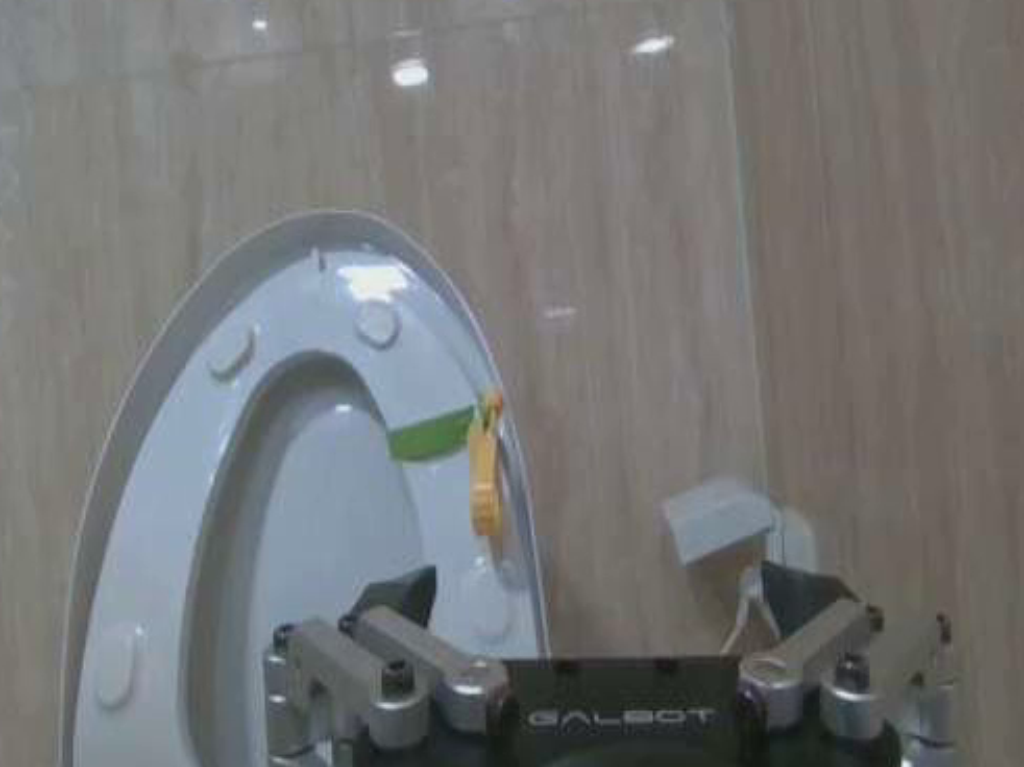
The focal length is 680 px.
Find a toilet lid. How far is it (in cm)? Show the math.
Position in the image: (261, 492)
Edges: (80, 540), (534, 540)
Apparent span = 534 − 80 = 454 px
Actual span ≈ 37.1 cm
Distance = focal length × actual span ÷ apparent span = 680 × 37.1 ÷ 454 = 55.6 cm
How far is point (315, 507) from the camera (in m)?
0.605
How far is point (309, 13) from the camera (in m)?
0.883
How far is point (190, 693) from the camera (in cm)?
52.6
